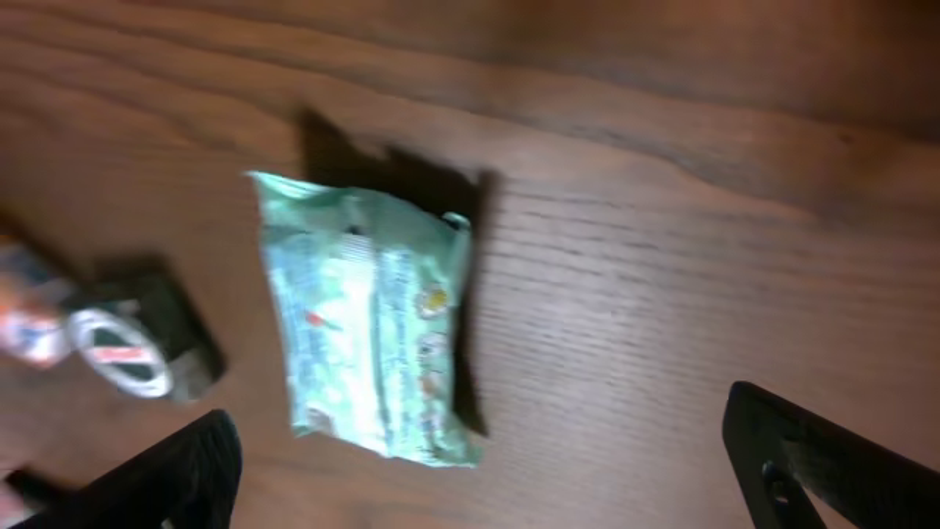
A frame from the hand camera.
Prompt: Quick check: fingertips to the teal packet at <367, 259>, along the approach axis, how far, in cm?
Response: About 5.2 centimetres along the axis.

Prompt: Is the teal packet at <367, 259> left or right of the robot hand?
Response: Left, judging by the image.

